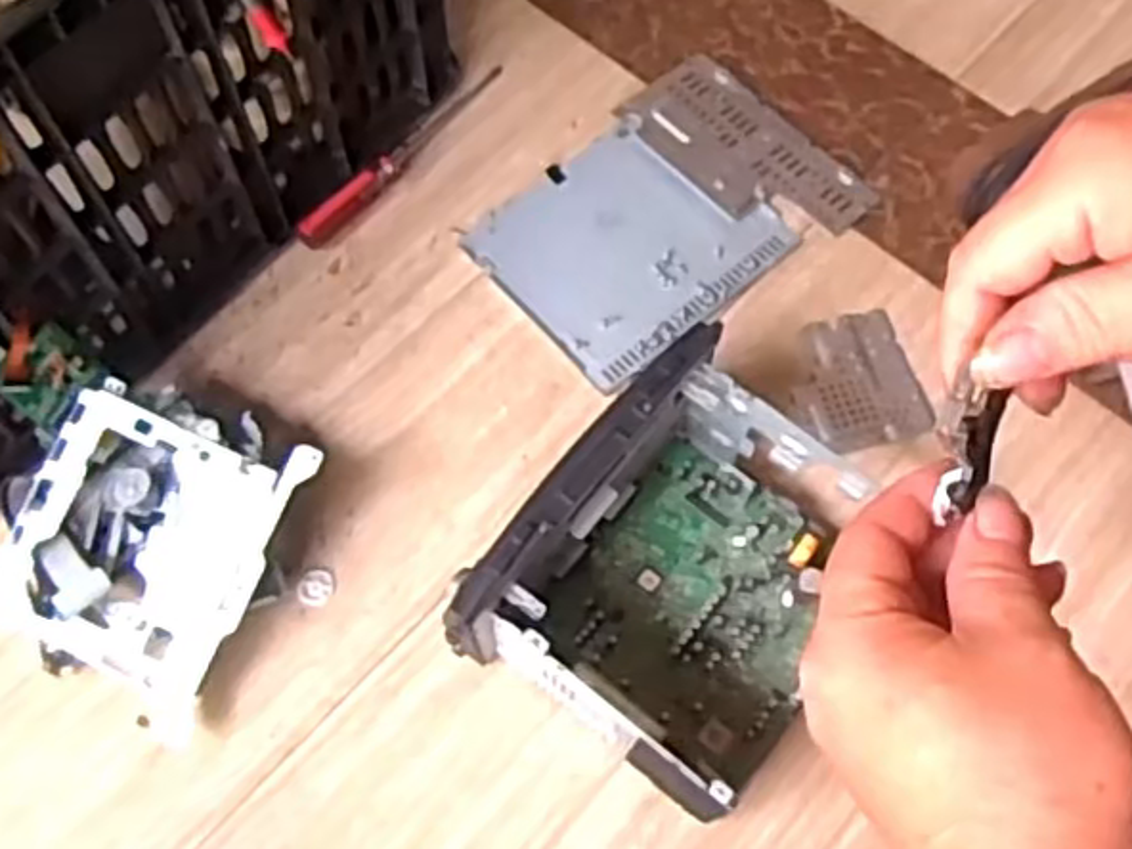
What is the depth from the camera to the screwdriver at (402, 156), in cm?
82.3
